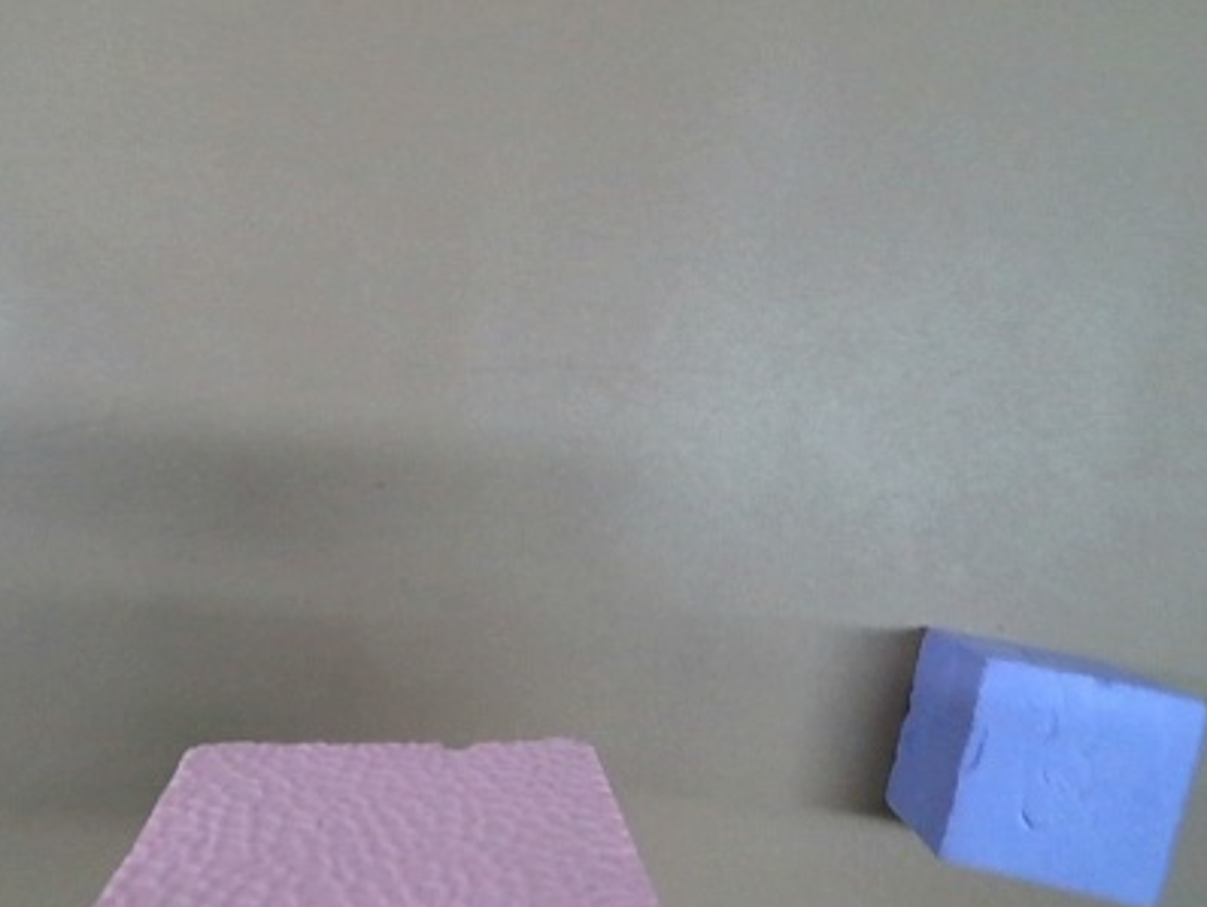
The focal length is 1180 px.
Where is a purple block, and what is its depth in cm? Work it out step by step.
Pixel: (1047, 759)
Edge pixels: (1017, 877), (1071, 659)
Span in pixels = √((1071 - 1017)² + (877 - 659)²) = 225 px
True span ≈ 6.1 cm
Distance = focal length · true span / span in pixels = 1180 · 6.1 / 225 = 32.0 cm
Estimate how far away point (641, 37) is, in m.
0.36
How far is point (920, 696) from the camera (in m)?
0.36
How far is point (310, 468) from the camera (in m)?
0.38
